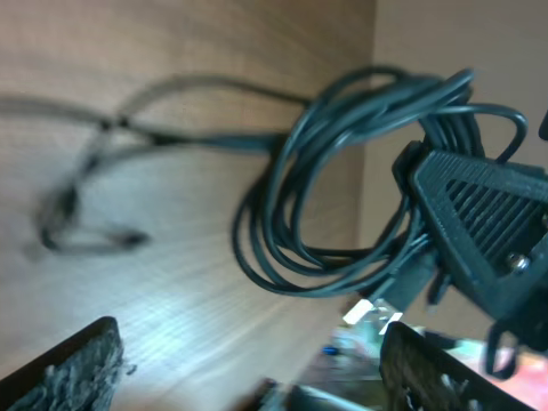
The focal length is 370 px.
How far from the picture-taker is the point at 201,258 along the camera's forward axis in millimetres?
378

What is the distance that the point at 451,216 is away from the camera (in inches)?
5.98

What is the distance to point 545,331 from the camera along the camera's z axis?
0.153 m

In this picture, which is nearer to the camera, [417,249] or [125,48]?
[417,249]

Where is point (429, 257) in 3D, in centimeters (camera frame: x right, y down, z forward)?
(6.8, 2.3, 16.5)

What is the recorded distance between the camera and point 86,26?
0.789 feet

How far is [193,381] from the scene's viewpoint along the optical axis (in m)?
0.391

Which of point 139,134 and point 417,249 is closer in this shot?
point 417,249

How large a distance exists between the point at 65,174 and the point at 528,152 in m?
0.726

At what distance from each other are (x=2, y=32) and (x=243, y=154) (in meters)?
0.254

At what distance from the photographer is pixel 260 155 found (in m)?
0.453

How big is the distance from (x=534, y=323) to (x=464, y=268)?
36mm

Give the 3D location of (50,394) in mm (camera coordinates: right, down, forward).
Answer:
(-40, 34, 64)

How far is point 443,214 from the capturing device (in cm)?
15.1

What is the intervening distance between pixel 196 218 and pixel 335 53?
1.309 feet

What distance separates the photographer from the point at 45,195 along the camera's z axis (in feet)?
0.757

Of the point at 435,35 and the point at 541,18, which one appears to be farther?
the point at 435,35

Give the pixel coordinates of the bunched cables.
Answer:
(369, 91)
